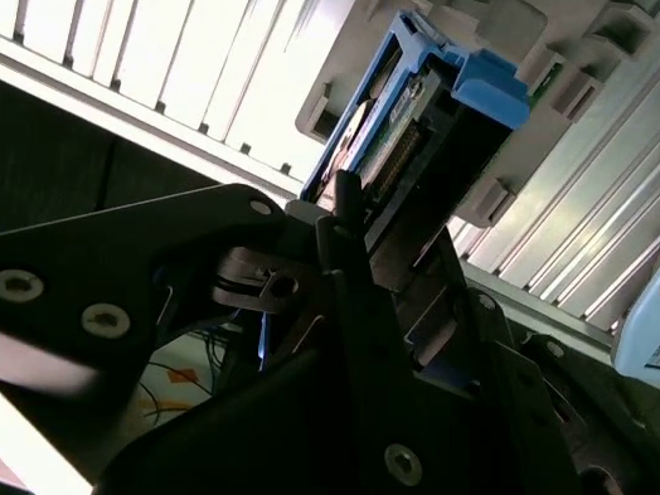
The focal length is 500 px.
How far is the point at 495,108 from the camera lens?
118 millimetres

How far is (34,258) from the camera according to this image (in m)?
0.076

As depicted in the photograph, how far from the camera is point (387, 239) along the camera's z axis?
0.141 metres

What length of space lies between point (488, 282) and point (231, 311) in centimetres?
44.4

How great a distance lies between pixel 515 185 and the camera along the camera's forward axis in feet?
1.480

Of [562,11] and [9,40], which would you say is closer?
[562,11]

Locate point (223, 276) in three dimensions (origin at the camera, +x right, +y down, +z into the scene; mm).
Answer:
(-23, 6, 107)

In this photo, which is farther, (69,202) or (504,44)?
(69,202)

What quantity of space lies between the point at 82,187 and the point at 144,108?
1.084 meters

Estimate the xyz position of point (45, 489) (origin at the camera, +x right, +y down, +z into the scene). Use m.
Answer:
(-0.040, 0.034, 0.070)

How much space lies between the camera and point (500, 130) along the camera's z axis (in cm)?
12.4

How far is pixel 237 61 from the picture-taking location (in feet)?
1.367

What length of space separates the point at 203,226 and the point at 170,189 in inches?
53.24

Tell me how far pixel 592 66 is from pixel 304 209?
14.60 inches

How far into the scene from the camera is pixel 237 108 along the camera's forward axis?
0.437m

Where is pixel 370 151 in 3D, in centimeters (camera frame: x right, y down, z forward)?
(1.4, -3.2, 16.6)

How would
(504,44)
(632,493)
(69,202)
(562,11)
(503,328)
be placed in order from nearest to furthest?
(632,493) < (503,328) < (504,44) < (562,11) < (69,202)

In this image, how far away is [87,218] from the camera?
0.288 ft

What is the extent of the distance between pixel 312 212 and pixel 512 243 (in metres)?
0.403

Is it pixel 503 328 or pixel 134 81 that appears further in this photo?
pixel 134 81

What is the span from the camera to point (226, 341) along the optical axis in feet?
4.643

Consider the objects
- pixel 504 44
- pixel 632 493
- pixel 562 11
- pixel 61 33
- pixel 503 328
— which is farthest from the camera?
pixel 61 33
